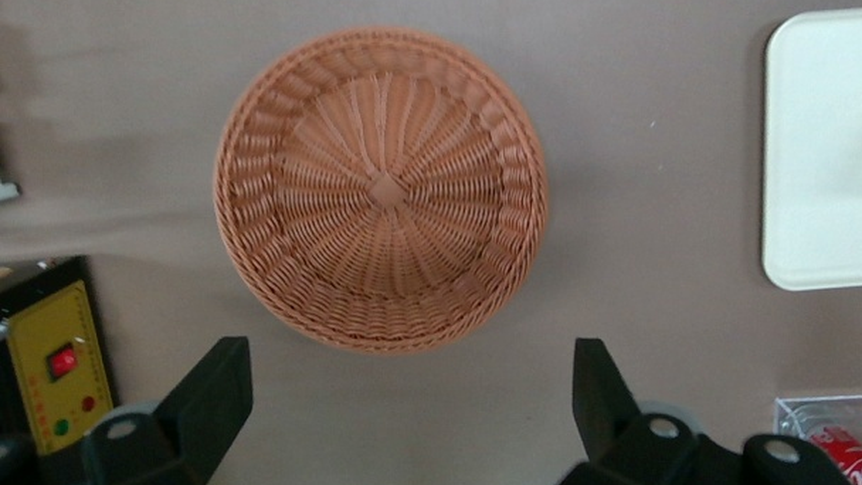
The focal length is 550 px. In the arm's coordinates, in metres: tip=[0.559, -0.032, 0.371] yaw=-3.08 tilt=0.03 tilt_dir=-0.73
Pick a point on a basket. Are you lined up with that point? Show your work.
Basket: pixel (383, 187)
Going straight down, the gripper lands at: (450, 171)
Gap right in the picture ≈ -0.063 m
Gap up in the picture ≈ -0.015 m
Picture right, in the arm's axes = (cos(yaw), sin(yaw)) = (cos(-3.08), sin(-3.08)) = (-0.998, -0.062)
Picture up, in the arm's axes = (-sin(yaw), cos(yaw)) = (0.062, -0.998)
Move = gap right × picture right + gap up × picture up = -0.063 × (-0.998, -0.062) + (-0.015) × (0.062, -0.998) = (0.062, 0.019) m
Goal = tip + move = (0.559, -0.032) + (0.062, 0.019) = (0.621, -0.013) m
Distance to move = √(0.062² + 0.019²) = 0.065 m
Lined up (within 0.02 m)? 0.065 ≥ 0.02, so no
